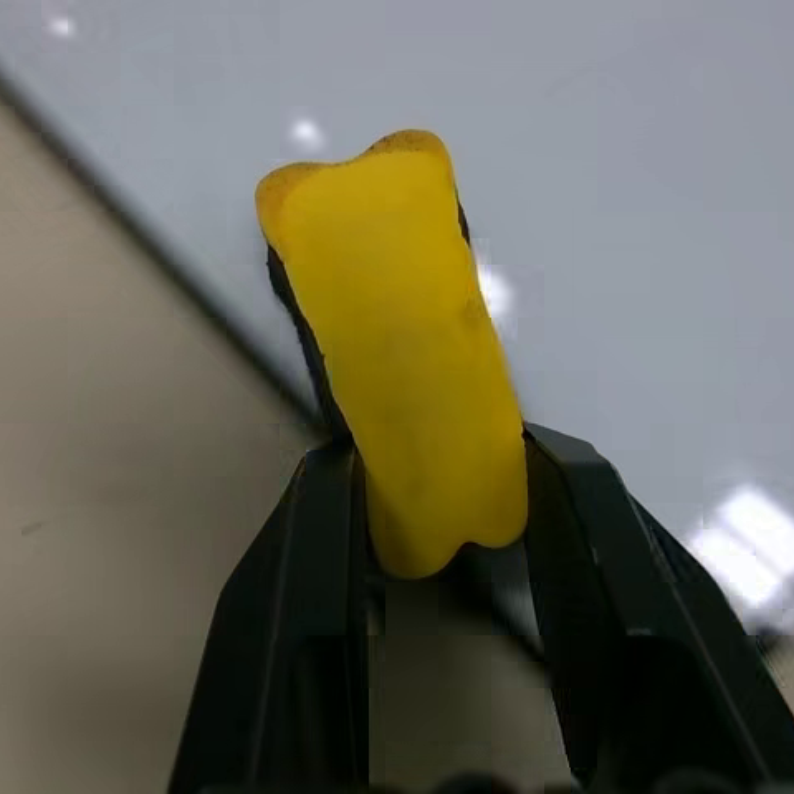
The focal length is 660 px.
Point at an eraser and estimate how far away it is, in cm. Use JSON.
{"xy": [402, 348], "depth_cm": 8.9}
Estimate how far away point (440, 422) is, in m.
0.09
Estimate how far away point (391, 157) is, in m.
0.10
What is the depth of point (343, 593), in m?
0.07
